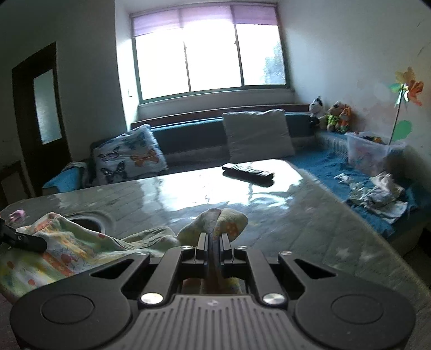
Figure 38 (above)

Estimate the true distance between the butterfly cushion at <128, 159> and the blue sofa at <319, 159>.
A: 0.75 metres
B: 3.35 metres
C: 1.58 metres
C
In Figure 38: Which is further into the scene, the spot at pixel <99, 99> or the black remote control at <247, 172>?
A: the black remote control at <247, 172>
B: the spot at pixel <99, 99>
B
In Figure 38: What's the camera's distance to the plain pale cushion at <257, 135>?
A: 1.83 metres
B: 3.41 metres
A
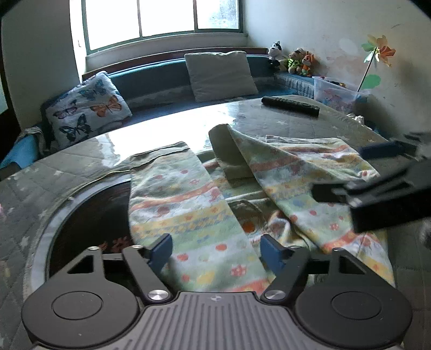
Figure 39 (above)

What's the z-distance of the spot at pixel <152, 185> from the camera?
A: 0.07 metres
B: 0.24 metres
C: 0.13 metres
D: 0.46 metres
B
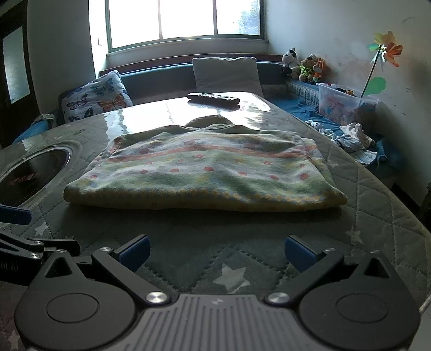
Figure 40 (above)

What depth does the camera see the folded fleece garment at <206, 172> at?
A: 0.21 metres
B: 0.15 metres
A
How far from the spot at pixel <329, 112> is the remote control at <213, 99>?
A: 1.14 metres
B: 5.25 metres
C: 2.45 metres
A
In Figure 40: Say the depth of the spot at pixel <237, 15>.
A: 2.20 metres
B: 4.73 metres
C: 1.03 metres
A
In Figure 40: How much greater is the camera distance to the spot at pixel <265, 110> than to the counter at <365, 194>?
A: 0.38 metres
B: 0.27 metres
B
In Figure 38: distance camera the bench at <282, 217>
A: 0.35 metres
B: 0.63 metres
A
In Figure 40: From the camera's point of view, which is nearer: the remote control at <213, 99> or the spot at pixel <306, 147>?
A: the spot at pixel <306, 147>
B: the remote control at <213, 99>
A
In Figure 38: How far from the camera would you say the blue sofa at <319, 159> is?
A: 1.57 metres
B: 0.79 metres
A
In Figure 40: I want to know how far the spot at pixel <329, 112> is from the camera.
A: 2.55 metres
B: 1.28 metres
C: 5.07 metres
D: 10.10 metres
B
